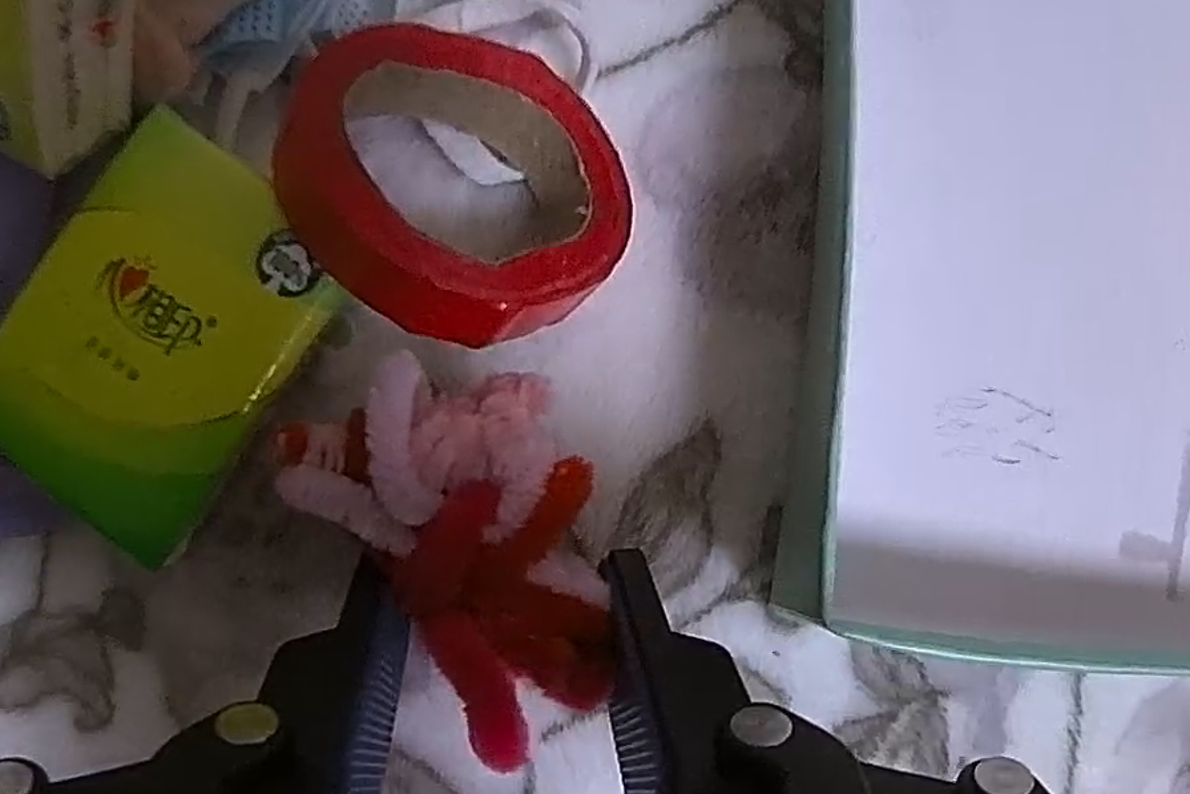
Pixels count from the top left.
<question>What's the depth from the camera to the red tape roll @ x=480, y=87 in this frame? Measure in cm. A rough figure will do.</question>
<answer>13 centimetres</answer>
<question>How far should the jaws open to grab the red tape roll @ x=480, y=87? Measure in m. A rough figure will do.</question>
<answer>0.06 metres</answer>
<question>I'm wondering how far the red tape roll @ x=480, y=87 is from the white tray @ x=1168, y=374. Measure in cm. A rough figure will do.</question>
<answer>15 centimetres</answer>
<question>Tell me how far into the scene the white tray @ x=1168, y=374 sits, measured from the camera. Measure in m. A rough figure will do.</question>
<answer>0.13 metres</answer>
